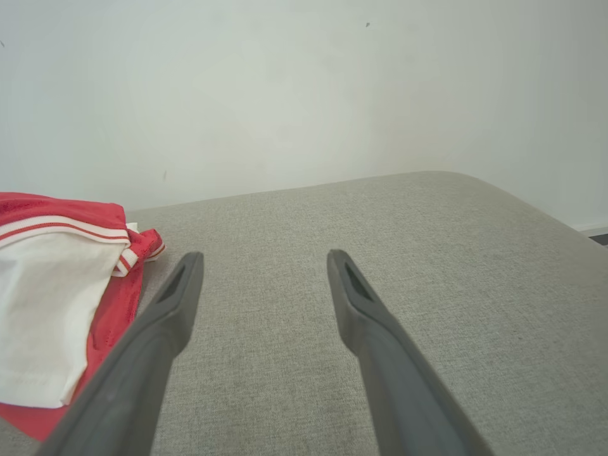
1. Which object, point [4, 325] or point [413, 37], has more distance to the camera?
Point [413, 37]
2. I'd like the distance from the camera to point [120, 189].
55.3 cm
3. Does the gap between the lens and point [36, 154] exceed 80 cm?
No
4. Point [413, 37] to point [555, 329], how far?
50.0 cm
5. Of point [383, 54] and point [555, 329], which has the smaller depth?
Point [555, 329]
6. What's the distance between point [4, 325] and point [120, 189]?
45.2 cm
